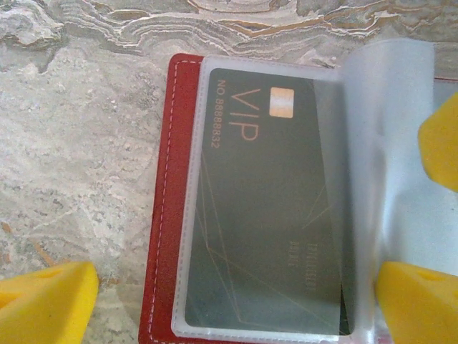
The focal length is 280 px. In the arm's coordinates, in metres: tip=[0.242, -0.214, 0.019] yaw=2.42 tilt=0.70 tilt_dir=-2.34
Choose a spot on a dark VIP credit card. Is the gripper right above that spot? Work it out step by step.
Dark VIP credit card: pixel (265, 216)
Going straight down, the gripper lands at: (236, 278)
Offset right in the picture: about 0.009 m
Offset up in the picture: about 0.020 m
Picture right, in the arm's axes = (cos(yaw), sin(yaw)) = (cos(2.42), sin(2.42)) = (-0.751, 0.661)
Picture up, in the arm's axes = (-sin(yaw), cos(yaw)) = (-0.661, -0.751)
Move = offset right * picture right + offset up * picture up = 0.009 * (-0.751, 0.661) + 0.020 * (-0.661, -0.751) = (-0.020, -0.009) m
Target = tip + move = (0.242, -0.214) + (-0.020, -0.009) = (0.222, -0.223) m
Distance to move = sqrt((-0.020)^2 + (-0.009)^2) = 0.022 m
Lined up (within 0.02 m)? 0.022 >= 0.02, so no
